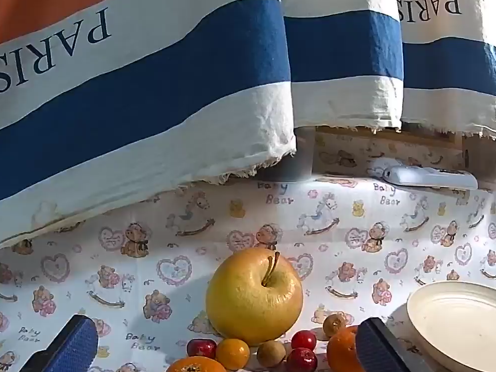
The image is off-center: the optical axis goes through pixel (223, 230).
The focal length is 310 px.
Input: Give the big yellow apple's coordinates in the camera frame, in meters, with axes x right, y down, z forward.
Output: [0.025, 0.055, 0.246]
